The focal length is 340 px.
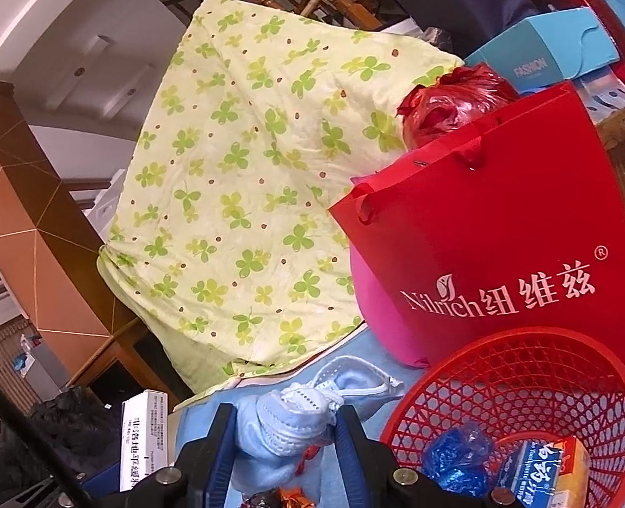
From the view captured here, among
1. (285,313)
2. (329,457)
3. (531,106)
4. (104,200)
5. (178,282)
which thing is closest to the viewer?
(531,106)

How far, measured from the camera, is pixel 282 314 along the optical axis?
110.6cm

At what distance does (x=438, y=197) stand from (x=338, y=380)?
0.21m

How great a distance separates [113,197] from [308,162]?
164.54 inches

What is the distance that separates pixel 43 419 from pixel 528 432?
4.867ft

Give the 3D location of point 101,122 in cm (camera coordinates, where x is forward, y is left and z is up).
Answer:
(286.1, 214.9, 154.1)

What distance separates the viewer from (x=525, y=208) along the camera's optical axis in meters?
0.24

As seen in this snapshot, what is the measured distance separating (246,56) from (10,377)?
190.59 inches

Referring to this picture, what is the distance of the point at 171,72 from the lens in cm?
116.1

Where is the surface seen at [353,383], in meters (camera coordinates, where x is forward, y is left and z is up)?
(0.133, -0.018, -0.054)

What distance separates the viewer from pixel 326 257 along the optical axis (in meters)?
1.13

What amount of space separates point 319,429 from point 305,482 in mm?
461

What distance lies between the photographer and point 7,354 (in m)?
3.06

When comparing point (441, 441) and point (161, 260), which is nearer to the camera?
point (441, 441)

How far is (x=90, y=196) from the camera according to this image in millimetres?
3683

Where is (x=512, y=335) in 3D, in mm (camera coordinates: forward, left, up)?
(285, -202, -70)

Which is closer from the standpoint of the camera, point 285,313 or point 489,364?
point 489,364

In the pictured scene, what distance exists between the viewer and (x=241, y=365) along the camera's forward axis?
1.10 m

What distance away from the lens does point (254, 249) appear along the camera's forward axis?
1.19 metres

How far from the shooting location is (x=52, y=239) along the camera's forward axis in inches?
42.94

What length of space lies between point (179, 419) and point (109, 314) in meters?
0.53

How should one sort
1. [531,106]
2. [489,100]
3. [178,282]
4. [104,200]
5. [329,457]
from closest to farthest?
[531,106], [489,100], [329,457], [178,282], [104,200]

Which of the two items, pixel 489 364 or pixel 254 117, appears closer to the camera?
pixel 489 364
